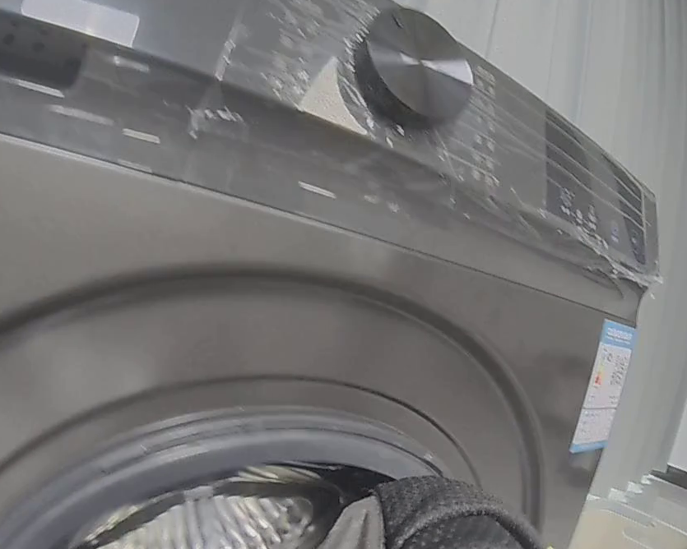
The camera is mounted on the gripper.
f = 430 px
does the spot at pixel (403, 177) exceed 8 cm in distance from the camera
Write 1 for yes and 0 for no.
1
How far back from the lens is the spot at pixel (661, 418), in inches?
Its depth is about 67.9 in.
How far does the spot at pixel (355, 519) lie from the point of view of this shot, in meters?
Approximately 0.078 m.
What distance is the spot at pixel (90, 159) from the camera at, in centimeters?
14.4 cm.
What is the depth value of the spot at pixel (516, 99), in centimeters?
That's 24.2 cm.
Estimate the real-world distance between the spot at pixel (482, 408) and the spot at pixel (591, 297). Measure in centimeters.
Best guess: 12.4 cm.
